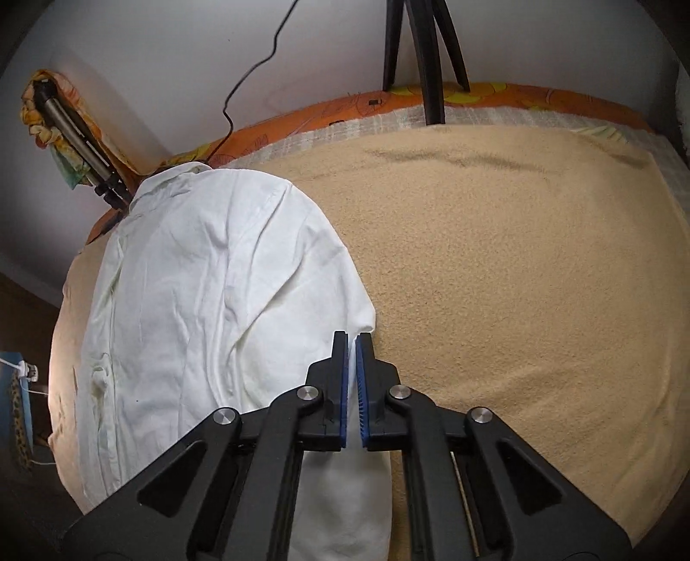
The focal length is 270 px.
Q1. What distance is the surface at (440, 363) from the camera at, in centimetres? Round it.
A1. The surface at (440, 363) sits about 12 centimetres away.

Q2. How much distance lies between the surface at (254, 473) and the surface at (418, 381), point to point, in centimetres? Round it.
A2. approx 10 centimetres

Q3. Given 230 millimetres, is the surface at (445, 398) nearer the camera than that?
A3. yes

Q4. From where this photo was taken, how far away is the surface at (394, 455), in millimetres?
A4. It's 110 millimetres away.

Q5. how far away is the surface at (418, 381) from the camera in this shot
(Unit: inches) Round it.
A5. The depth is 5 inches.

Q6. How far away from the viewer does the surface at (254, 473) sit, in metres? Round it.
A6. Looks like 0.04 metres.

